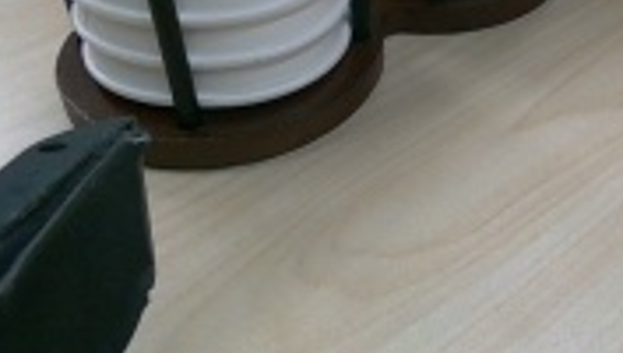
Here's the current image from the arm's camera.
Looking through the camera, the spot at column 85, row 228 is about 0.082 meters away.
Subtracting the depth of the spot at column 304, row 252 from that of the spot at column 621, row 65 gives 0.047 meters.
The spot at column 226, row 115 lies at a distance from the spot at column 547, row 171 of about 0.094 meters.
The picture puts the spot at column 226, row 115 at a depth of 0.228 meters.
From the look of it, the spot at column 216, row 242 is 0.209 meters from the camera.
